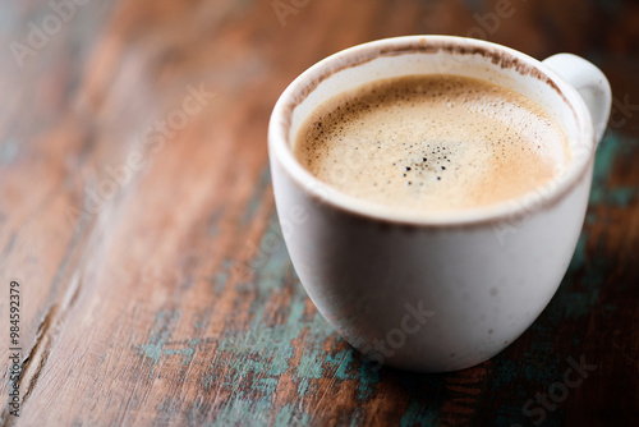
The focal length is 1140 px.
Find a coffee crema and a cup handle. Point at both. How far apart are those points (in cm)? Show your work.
Coffee crema: pixel (432, 143), depth ≈ 28.8 cm
Cup handle: pixel (585, 87), depth ≈ 29.5 cm
Offset in the image plane ≈ 4.3 cm
Depth offset = 29.5 − 28.8 = 0.7 cm
Distance = √(offset in the image plane² + depth offset²) = √(4.3² + 0.7²) = 4.4 cm
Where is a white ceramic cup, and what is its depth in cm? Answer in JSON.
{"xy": [437, 253], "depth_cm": 24.9}
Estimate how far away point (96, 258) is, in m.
0.328
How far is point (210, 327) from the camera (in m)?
0.305
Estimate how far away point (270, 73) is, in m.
0.394
